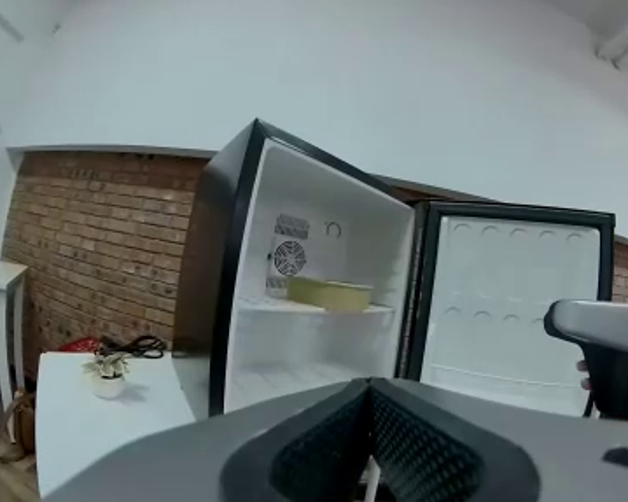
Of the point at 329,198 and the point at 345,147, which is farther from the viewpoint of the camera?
the point at 345,147

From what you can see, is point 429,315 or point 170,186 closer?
point 429,315

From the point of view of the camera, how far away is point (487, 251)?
0.468 metres

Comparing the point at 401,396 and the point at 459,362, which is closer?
the point at 401,396

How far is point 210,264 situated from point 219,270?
49mm

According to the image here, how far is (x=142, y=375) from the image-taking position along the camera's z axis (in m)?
0.532

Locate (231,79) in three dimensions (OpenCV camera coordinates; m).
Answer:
(-0.372, -0.720, 1.004)

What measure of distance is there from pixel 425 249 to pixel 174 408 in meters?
0.587

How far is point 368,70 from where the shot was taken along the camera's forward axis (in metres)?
0.958

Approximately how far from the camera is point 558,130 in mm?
858

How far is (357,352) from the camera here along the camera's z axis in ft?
2.089

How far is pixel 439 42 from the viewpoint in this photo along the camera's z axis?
0.938 metres

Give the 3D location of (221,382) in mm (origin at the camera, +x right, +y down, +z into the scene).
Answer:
(-128, 175, 335)

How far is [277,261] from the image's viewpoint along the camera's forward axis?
23.79 inches

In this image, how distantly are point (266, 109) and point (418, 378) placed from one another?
1052 millimetres

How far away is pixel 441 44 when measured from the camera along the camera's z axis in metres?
0.936

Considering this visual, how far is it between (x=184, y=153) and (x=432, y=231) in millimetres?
1008

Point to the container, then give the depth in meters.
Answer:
(327, 292), 0.453 meters
